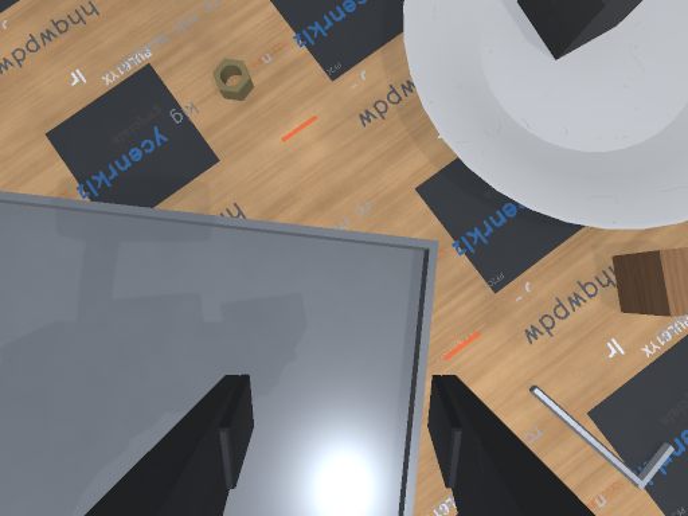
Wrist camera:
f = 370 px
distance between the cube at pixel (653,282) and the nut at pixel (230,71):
25.7 centimetres
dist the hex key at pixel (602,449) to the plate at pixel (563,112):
19.0 centimetres
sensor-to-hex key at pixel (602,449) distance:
19.9 centimetres
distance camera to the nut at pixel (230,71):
21.9 centimetres
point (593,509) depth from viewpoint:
20.1 centimetres
